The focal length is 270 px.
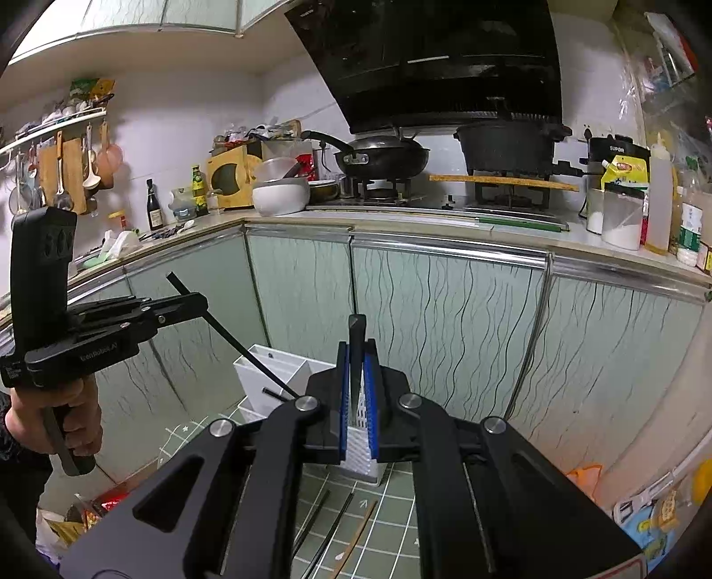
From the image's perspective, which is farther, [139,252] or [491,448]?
[139,252]

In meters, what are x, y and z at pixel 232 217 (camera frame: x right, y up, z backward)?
(-0.451, 0.250, -0.929)

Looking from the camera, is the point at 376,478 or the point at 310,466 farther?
the point at 310,466

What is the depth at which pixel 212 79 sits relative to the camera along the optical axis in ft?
3.490

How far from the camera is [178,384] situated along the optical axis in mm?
754

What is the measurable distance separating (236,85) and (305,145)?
2.241 ft

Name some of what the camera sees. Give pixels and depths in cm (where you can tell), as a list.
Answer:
- green mat (391,511): 30.1 cm
- white utensil holder (277,369)

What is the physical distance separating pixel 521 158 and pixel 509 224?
231 millimetres

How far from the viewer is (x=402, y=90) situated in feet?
2.717

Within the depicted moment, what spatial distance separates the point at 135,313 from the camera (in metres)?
0.143

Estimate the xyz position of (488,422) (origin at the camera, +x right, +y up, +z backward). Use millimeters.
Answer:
(40, -41, -67)

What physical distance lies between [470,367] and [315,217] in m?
0.541

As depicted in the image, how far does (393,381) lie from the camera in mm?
95

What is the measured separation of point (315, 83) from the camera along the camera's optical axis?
1.146 m

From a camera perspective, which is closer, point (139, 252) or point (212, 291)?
point (139, 252)

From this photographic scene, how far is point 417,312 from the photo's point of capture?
0.618 metres

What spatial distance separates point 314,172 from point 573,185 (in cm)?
113.0

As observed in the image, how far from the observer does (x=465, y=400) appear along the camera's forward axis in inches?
24.35
